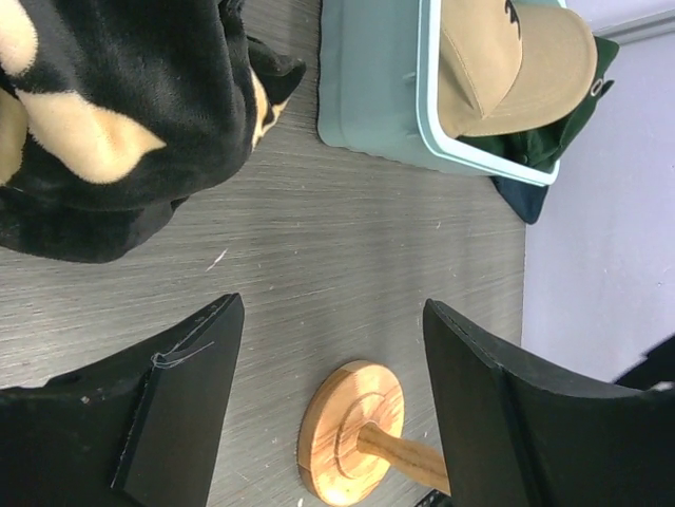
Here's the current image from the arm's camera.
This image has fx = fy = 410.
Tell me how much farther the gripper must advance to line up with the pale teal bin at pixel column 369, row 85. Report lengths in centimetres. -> 24.5 cm
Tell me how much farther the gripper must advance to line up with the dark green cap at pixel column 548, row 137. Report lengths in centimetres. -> 29.2 cm
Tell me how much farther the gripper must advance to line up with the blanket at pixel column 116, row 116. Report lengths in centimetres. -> 8.5 cm
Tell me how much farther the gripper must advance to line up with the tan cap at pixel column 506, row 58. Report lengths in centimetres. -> 29.1 cm
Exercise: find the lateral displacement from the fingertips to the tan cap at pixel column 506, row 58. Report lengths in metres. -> right 0.154 m
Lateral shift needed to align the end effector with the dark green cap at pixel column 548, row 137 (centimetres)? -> right 22.6 cm
